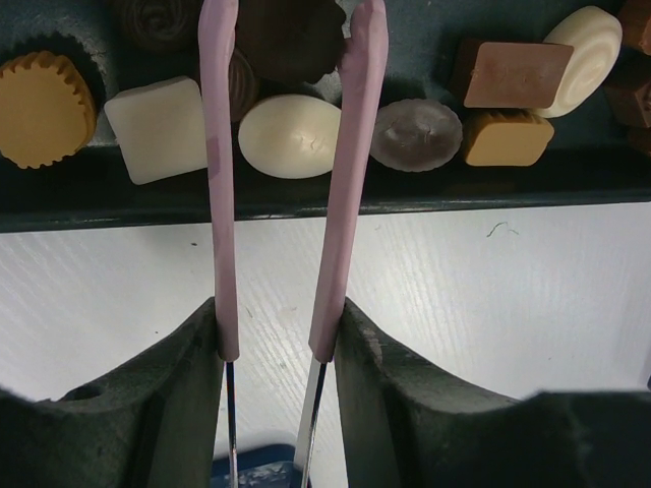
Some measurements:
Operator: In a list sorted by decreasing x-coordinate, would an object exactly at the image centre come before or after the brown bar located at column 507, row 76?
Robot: After.
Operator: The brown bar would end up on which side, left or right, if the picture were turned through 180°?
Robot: Left.
